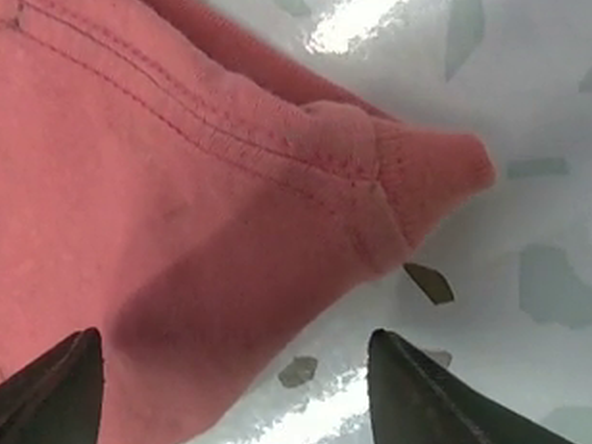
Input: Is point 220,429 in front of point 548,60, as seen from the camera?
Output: No
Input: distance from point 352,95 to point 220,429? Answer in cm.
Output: 8.4 cm
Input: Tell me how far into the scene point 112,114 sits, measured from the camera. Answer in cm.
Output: 15.4 cm
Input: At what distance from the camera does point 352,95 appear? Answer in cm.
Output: 14.8 cm
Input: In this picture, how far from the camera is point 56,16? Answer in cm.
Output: 14.9 cm
